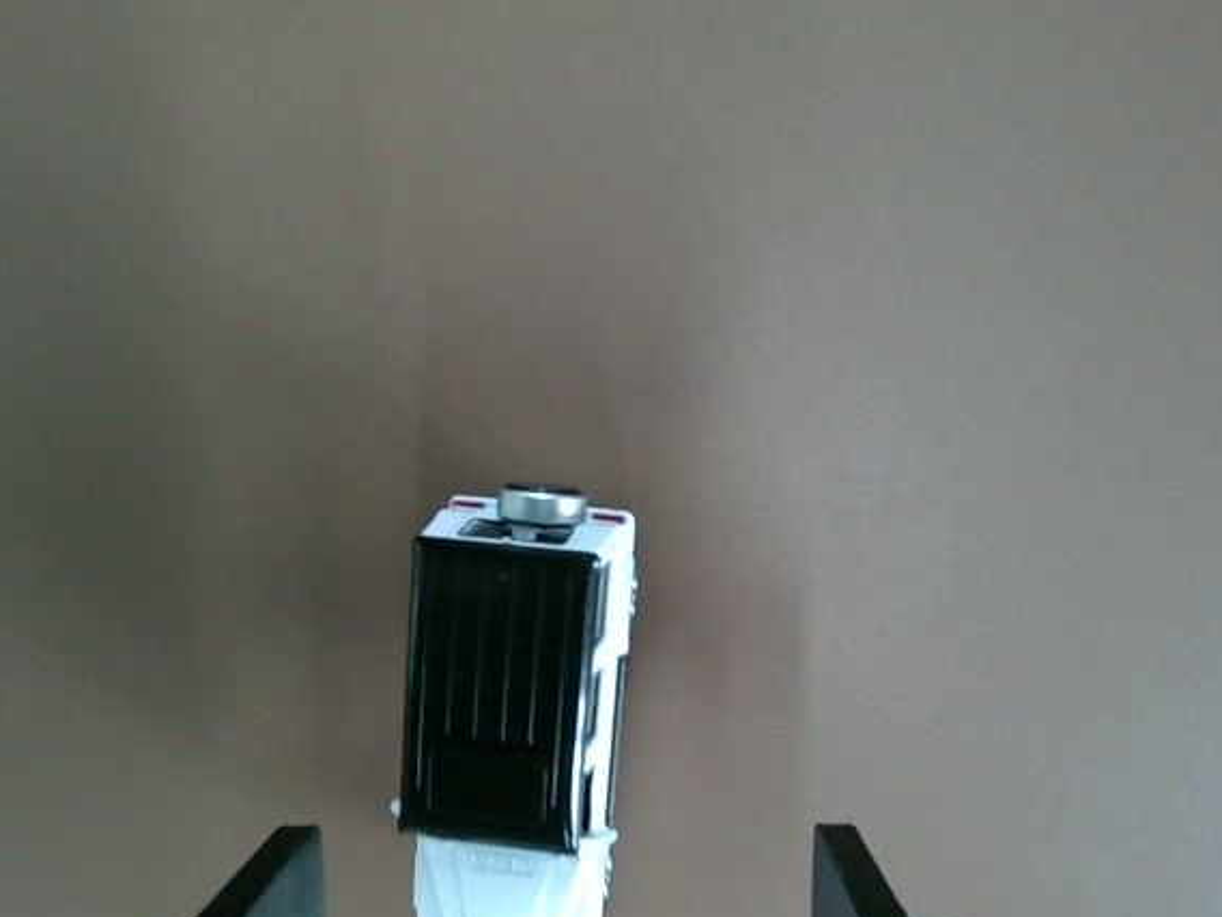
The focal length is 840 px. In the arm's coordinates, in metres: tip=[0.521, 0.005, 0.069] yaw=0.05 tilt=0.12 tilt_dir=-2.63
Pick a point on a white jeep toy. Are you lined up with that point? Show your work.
White jeep toy: pixel (504, 864)
Where the gripper would land: (583, 801)
Error right in the picture: about -0.021 m
Error up in the picture: about -0.020 m
Picture right, in the arm's axes = (cos(yaw), sin(yaw)) = (cos(0.05), sin(0.05)) = (0.999, 0.050)
Picture up, in the arm's axes = (-sin(yaw), cos(yaw)) = (-0.050, 0.999)
Move = error right * picture right + error up * picture up = -0.021 * (0.999, 0.050) + (-0.020) * (-0.050, 0.999) = (-0.020, -0.021) m
New position = tip + move = (0.521, 0.005) + (-0.020, -0.021) = (0.501, -0.016) m
Distance to move = sqrt((-0.020)^2 + (-0.021)^2) = 0.029 m
Lined up (within 0.02 m)? 0.029 >= 0.02, so no
